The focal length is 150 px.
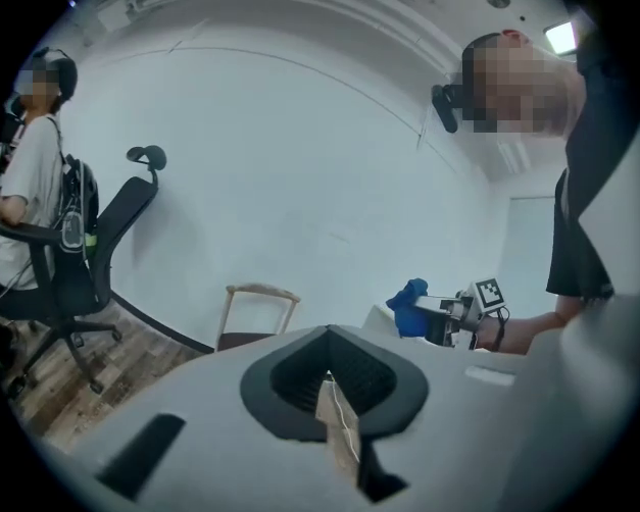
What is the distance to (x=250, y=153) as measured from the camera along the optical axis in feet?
2.453

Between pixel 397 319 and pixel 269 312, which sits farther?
pixel 269 312

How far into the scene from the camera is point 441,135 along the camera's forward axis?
98.8 cm

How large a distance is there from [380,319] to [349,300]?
33.7 cm

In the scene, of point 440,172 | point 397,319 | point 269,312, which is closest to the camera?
point 397,319

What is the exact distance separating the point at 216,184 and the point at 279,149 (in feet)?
1.351

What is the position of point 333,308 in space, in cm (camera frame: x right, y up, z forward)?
(8.8, -35.1, 99.4)

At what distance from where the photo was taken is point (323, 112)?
783 millimetres

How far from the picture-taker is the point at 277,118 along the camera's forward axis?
738mm

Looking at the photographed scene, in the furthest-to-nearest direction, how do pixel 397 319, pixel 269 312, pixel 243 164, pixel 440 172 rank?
pixel 440 172, pixel 269 312, pixel 243 164, pixel 397 319

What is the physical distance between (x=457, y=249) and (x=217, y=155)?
201.4 centimetres

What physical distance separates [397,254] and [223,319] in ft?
3.733

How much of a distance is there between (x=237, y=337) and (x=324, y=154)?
1.131m

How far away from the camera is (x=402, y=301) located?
28.9 cm

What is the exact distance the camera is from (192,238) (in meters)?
0.744

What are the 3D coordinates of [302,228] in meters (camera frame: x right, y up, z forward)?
(-0.100, 0.157, 0.877)

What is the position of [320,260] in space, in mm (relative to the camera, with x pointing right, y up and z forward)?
(0, -28, 927)

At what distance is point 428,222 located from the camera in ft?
3.457

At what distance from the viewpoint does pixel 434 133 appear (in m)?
0.970

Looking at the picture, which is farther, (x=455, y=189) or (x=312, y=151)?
(x=455, y=189)

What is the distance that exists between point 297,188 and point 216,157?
0.523 meters

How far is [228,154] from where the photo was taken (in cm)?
72.0

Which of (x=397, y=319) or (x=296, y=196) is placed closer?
(x=397, y=319)
